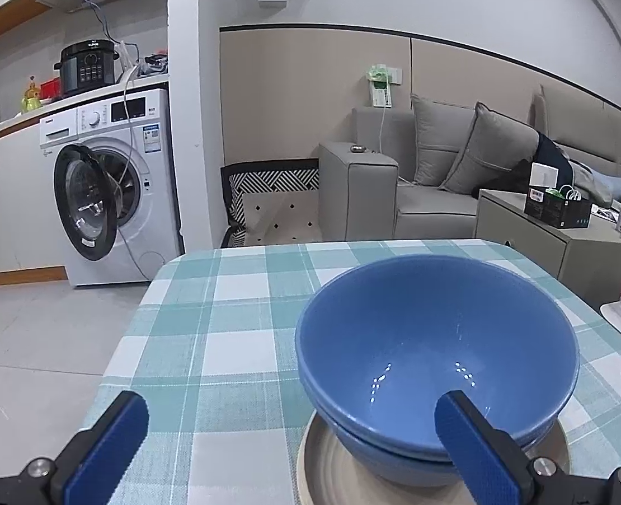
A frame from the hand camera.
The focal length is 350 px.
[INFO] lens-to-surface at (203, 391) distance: 0.292 meters
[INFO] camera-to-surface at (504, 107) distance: 1.803 meters
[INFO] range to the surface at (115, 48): 1.238 meters
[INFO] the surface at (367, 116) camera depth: 1.675 meters
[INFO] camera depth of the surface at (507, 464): 0.064 meters
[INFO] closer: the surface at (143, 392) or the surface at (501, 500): the surface at (501, 500)
